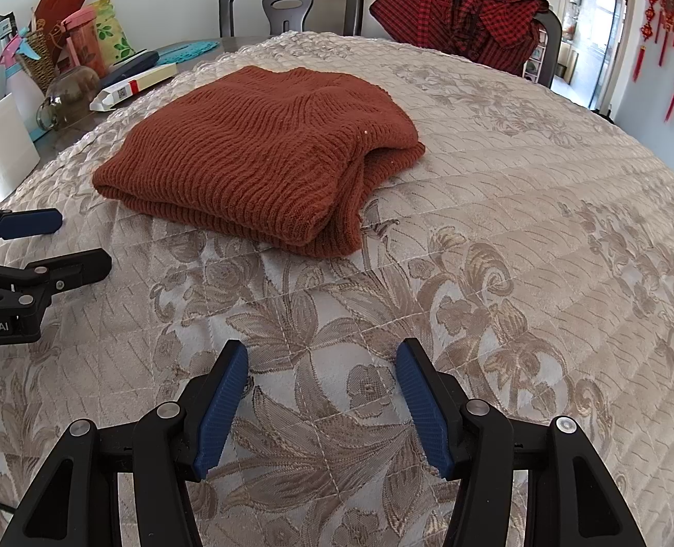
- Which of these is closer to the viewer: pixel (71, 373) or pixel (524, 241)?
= pixel (71, 373)
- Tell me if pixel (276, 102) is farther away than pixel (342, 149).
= Yes
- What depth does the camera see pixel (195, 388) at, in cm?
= 8.4
